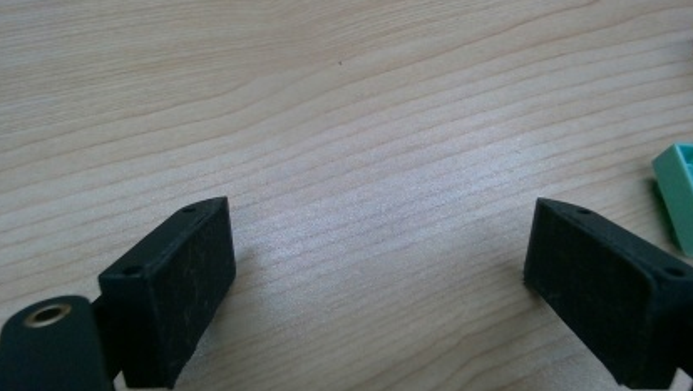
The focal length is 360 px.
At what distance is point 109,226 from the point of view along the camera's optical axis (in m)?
0.107

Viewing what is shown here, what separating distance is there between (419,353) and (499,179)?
6.0 centimetres

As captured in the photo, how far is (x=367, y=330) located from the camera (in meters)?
0.094

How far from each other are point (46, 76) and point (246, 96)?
78 millimetres

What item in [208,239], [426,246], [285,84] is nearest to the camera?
[208,239]

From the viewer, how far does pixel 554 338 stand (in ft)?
0.305

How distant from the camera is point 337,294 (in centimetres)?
9.8

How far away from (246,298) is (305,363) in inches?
0.91

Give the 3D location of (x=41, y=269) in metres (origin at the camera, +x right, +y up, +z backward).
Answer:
(-0.085, -0.021, -0.100)

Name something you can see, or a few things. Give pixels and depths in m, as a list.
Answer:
- bare counter [342,122]: 0.126 m

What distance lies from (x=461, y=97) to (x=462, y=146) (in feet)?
0.071

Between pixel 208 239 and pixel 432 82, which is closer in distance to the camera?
pixel 208 239

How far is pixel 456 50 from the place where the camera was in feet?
0.472

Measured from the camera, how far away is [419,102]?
0.131 m

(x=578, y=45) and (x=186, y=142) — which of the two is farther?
(x=578, y=45)

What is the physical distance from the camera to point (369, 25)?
151 mm

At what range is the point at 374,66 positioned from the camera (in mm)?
139

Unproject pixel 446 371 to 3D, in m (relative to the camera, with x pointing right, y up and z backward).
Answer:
(0.025, -0.044, -0.089)
